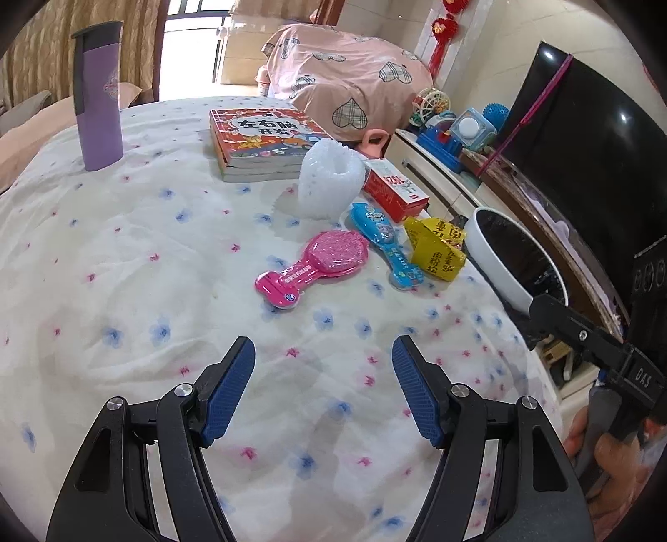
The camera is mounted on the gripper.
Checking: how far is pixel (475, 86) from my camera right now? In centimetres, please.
Maybe 101.0cm.
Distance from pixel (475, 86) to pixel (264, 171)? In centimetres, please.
approx 160.2cm
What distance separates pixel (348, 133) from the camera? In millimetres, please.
Estimated at 1281mm.
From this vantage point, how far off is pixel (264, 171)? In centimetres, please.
I'd say 25.6cm.
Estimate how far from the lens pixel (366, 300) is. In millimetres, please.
It's about 197mm away.
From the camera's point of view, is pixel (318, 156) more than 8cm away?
yes
